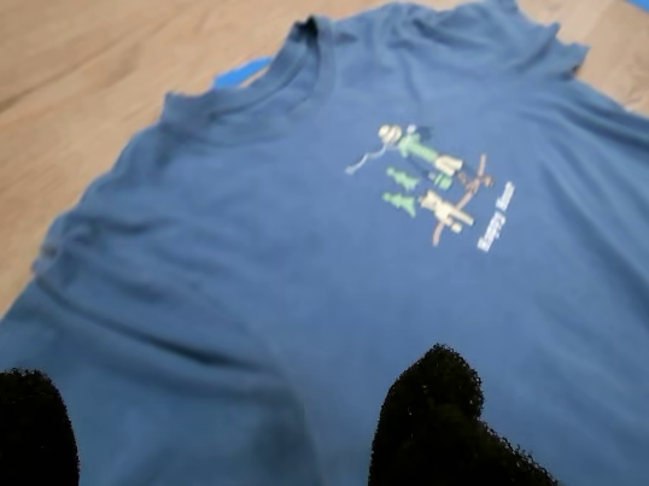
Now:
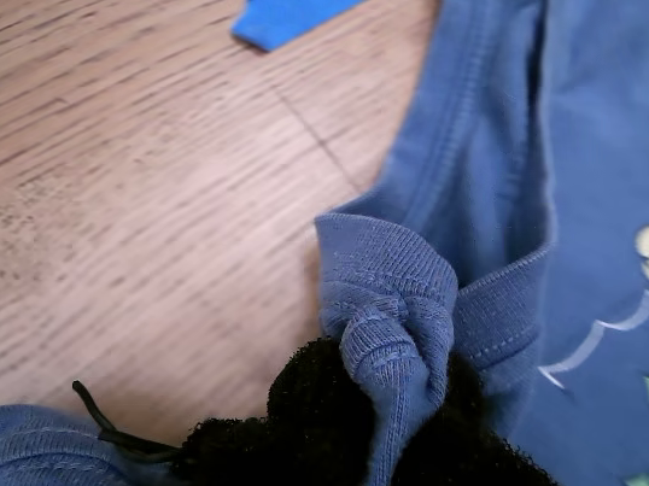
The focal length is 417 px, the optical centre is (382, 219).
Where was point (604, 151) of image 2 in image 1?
[355, 106]
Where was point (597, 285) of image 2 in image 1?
[355, 143]
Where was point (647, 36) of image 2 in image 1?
[369, 67]
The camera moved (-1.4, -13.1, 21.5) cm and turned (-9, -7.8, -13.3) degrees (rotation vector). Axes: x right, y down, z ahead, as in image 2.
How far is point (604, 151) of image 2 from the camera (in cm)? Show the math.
In image 1: (355, 106)
Lens distortion: small
Without the rotation = (355, 106) rotated by (9, 7.8, 13.3) degrees = (448, 35)
Parallax in x = 448 − 604 = -156 px
Pixels from centre = 448 − 382 = 66 px
Depth = (focal length × move right − pixels from centre × move ahead) ÷ parallax = (417 × (-1.4) − 66 × 21.5) ÷ (-156) = (-583.8 − 1419) ÷ (-156) = -2002.8 ÷ (-156) = 12.8 cm
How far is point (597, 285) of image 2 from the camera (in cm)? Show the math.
In image 1: (355, 143)
Lens distortion: small
Without the rotation = (355, 143) rotated by (9, 7.8, 13.3) degrees = (438, 75)
Parallax in y = 75 − 285 = -210 px
Pixels from centre = 75 − 219 = -144 px
Depth = (focal length × move down − pixels from centre × move ahead) ÷ parallax = (417 × (-13.1) − (-144) × 21.5) ÷ (-210) = (-5462.7 − (-3096)) ÷ (-210) = -2366.7 ÷ (-210) = 11.3 cm
